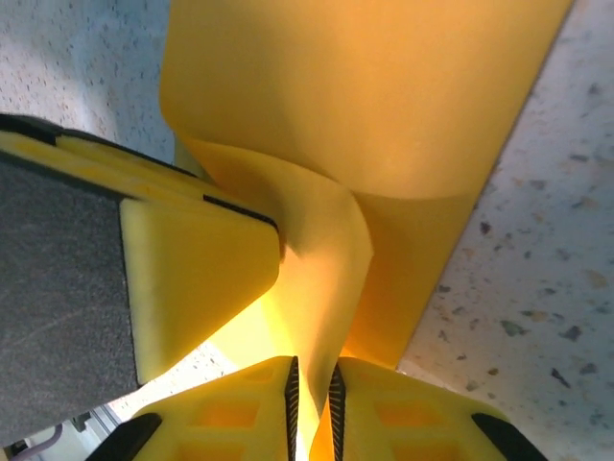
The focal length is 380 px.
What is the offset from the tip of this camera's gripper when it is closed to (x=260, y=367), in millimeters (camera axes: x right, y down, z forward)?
(-12, -6, -12)

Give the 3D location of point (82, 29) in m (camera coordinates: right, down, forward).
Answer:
(-0.086, -0.078, 0.142)

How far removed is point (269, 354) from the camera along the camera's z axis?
0.420 ft

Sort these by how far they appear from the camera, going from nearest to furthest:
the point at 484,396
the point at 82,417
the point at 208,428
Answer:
the point at 208,428 → the point at 484,396 → the point at 82,417

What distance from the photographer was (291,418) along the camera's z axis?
0.266 feet

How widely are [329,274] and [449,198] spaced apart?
36 mm

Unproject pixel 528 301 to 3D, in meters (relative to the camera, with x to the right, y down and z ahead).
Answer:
(0.042, 0.013, 0.071)

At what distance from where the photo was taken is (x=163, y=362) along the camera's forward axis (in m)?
0.071

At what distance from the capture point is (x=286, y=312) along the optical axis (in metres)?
0.111

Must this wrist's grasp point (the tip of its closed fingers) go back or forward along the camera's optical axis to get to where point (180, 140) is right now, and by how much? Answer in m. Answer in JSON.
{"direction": "forward", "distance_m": 0.029}

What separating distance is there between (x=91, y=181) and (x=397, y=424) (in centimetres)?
6.9

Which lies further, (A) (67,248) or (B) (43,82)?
(B) (43,82)

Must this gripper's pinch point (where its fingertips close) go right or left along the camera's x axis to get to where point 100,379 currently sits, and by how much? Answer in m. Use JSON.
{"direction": "left", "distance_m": 0.040}

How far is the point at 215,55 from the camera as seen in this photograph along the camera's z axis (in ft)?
0.336

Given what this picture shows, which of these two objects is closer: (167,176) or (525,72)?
(525,72)

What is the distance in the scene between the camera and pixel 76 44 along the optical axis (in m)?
0.149

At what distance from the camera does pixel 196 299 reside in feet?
0.245

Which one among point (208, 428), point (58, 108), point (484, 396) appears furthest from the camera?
point (58, 108)

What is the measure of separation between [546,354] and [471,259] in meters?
0.023

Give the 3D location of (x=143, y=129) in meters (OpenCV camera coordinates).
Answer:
(-0.060, -0.038, 0.137)

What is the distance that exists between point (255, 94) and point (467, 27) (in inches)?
2.10

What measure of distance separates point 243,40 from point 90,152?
0.155 ft

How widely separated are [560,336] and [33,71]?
0.781 feet

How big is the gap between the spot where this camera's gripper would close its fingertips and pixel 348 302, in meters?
0.020

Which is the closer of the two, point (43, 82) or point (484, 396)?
point (484, 396)

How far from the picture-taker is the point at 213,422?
6.8 centimetres

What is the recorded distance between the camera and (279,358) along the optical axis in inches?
3.37
